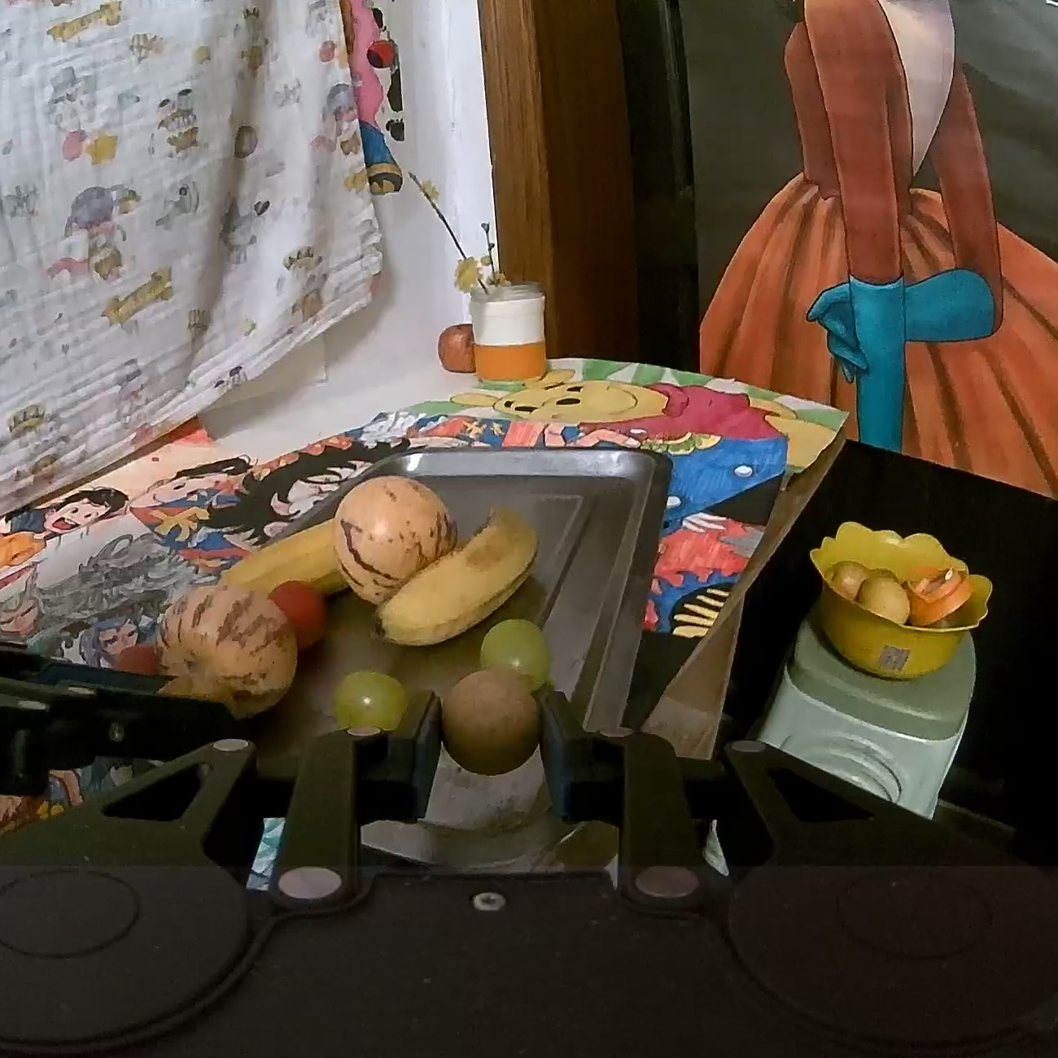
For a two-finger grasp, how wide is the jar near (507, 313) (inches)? roughly 2.9 inches
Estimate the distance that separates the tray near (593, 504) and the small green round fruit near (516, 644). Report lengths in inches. Best guess: 6.3 inches.
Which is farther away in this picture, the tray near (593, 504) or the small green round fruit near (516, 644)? The tray is further away.
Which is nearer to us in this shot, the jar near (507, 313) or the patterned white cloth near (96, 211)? The patterned white cloth is closer to the camera.
